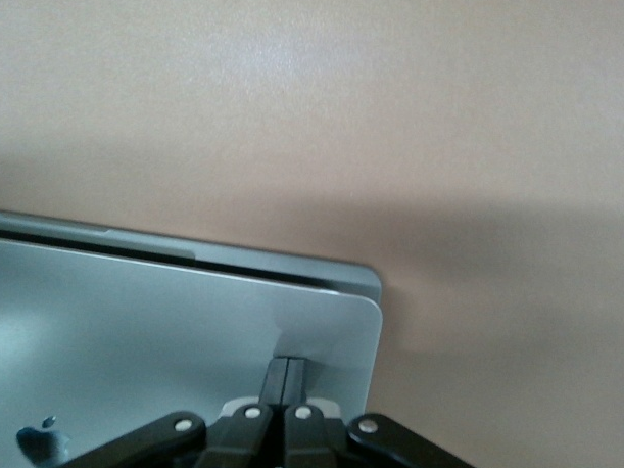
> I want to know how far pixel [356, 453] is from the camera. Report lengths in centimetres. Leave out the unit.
10.5
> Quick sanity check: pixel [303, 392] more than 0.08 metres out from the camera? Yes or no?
Yes.
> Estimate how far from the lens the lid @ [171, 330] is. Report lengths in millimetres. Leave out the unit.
166
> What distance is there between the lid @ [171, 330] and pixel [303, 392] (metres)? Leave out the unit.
0.066
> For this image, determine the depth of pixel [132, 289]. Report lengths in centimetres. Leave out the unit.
16.2
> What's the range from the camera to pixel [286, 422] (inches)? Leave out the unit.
4.4
